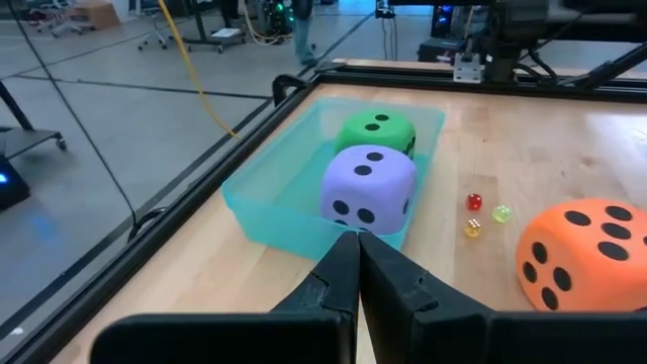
Of the two objects the orange die located at (x=582, y=243) and the translucent teal tray located at (x=270, y=190), which is at the smaller distance from the gripper's fingertips?
Answer: The orange die.
With the translucent teal tray located at (x=270, y=190) as the goal, is the required motion of the green die located at (x=376, y=126) to the left or to the right in the image?
Answer: Left.
So to get the orange die located at (x=582, y=243) to the green die located at (x=376, y=126), are we moving it closer to the camera or farther from the camera?
Answer: Farther.
Starting at the green die located at (x=376, y=126) in the picture, would you move down or up to reach the translucent teal tray located at (x=270, y=190)?
Answer: Down.
